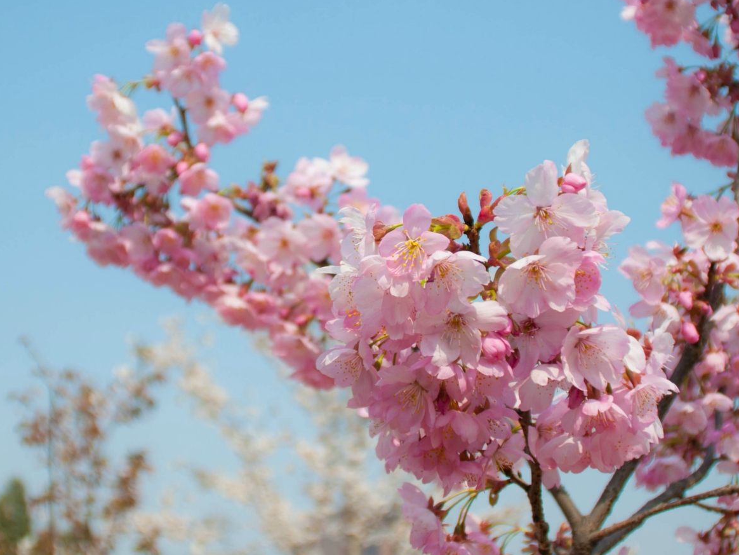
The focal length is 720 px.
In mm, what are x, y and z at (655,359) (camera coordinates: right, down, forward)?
(440, 125, 1131)

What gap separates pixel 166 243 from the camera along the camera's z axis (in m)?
2.48

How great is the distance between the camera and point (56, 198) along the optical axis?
263 centimetres

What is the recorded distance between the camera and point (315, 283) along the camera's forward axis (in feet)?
7.96

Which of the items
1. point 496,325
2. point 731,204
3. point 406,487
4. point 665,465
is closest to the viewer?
point 496,325

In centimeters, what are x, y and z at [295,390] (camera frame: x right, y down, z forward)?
(-118, 178, 1168)

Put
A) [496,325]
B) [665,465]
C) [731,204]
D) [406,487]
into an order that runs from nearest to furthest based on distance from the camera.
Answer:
[496,325] → [406,487] → [731,204] → [665,465]

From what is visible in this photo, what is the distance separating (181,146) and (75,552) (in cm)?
455

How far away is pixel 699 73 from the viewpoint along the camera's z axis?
2.27 m

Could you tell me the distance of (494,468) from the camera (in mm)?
1216

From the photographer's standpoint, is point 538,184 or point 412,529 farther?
point 412,529

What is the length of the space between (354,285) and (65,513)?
220 inches

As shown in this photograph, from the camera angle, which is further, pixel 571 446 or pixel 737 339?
pixel 737 339

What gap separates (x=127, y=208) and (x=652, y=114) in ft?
5.98

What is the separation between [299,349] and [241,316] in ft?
0.80

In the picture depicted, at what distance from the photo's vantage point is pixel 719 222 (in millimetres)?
1850

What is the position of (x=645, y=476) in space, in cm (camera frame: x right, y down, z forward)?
(82, 59, 222)

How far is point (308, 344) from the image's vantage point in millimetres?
2429

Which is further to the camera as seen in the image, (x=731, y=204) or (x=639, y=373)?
(x=731, y=204)

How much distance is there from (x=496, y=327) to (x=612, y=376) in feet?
0.64

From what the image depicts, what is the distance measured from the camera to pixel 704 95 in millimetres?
2254

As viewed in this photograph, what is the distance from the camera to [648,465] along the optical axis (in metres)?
2.19

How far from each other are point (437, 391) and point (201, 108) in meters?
1.77
